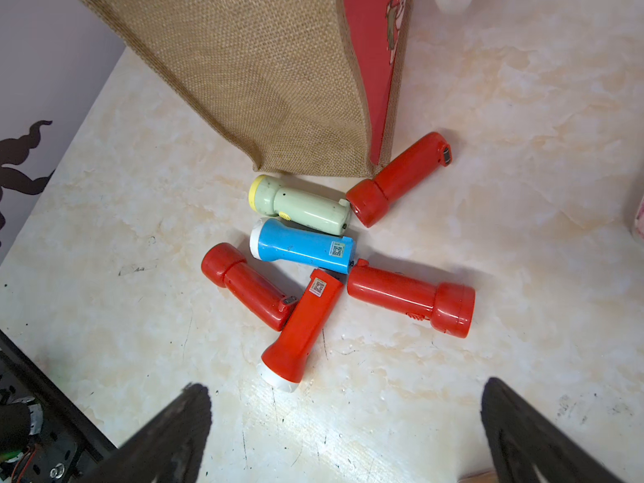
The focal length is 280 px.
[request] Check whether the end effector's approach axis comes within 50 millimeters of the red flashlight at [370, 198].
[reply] Yes
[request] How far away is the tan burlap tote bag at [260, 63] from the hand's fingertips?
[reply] 223 millimeters
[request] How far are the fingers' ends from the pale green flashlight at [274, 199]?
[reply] 268 millimeters
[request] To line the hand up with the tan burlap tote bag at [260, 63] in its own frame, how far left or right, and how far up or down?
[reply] Left by 67 millimeters, up by 105 millimeters
